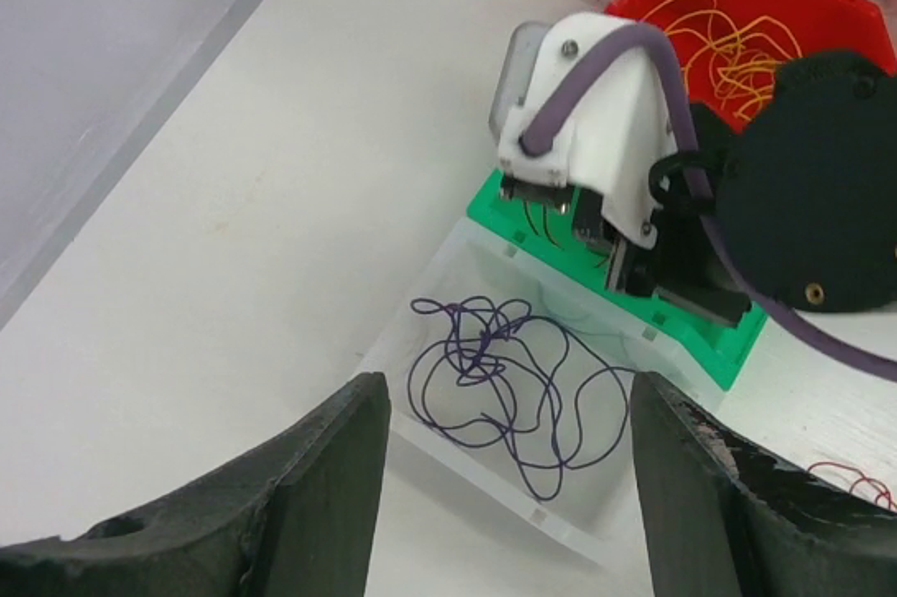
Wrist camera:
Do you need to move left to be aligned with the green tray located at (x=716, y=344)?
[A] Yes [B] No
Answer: [B] No
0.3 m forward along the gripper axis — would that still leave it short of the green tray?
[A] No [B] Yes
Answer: [A] No
